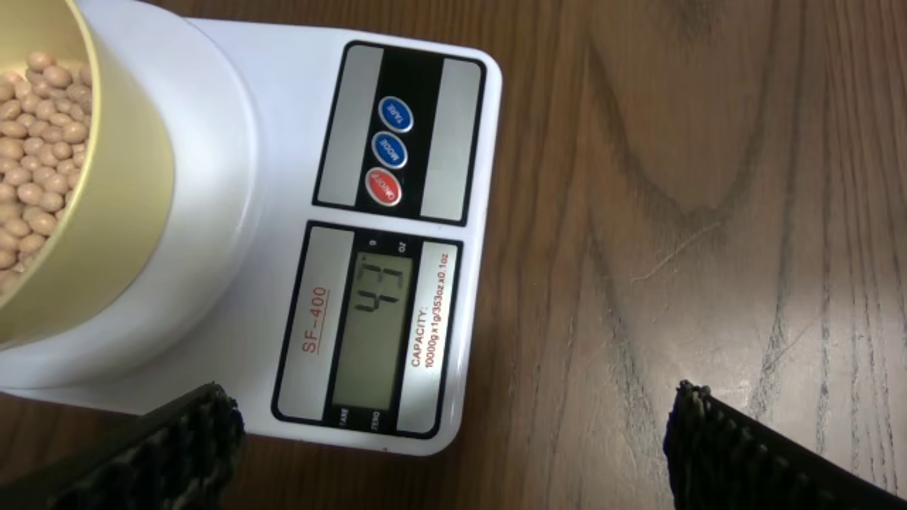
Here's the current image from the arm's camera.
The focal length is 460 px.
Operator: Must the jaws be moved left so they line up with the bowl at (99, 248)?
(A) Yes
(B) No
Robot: (A)
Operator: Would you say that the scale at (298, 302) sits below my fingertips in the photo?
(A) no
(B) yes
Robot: (A)
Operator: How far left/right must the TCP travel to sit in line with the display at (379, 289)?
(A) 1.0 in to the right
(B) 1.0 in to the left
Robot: (B)
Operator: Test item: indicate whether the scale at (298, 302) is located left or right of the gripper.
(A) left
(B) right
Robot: (A)
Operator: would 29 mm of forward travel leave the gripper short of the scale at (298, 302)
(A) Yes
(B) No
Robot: (A)
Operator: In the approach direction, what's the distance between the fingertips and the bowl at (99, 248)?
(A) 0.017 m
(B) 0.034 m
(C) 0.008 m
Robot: (B)
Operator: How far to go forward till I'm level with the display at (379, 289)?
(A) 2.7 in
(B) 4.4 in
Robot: (A)
